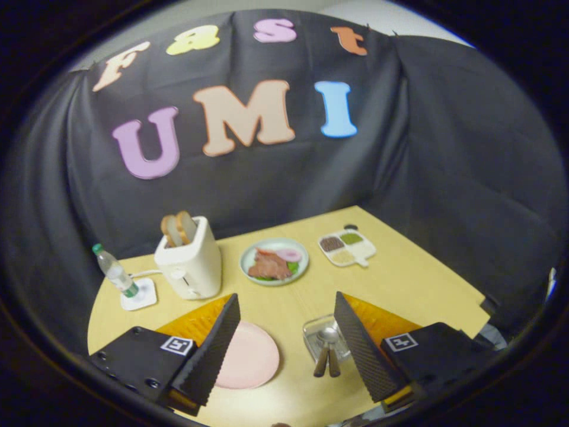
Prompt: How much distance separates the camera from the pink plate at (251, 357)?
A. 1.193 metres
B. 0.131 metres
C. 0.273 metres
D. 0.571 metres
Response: C. 0.273 metres

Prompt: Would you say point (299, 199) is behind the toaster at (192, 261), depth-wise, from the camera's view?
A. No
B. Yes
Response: B. Yes

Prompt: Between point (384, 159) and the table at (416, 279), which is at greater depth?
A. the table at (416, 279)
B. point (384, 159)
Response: B. point (384, 159)

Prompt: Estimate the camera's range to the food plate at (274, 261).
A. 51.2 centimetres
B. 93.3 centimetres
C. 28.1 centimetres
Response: A. 51.2 centimetres

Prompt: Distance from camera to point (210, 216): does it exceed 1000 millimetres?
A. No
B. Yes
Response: A. No

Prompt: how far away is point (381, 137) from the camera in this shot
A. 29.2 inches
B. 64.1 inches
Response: A. 29.2 inches

